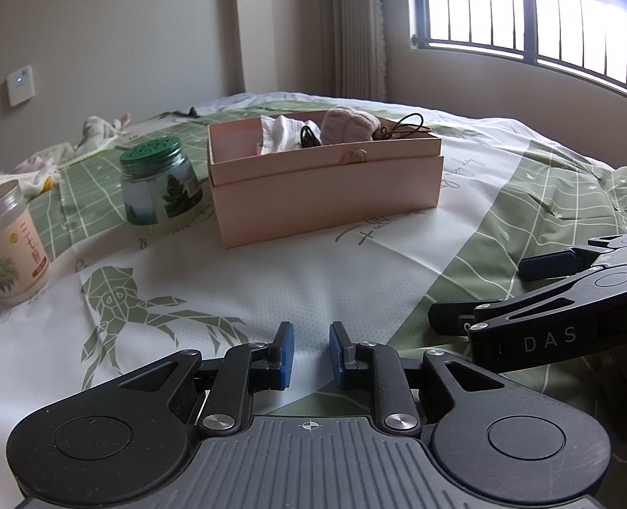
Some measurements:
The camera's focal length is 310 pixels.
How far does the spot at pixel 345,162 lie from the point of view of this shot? 8.8in
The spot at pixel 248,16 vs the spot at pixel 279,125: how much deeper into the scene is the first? 37.4in
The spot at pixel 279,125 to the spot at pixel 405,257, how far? 7.9in
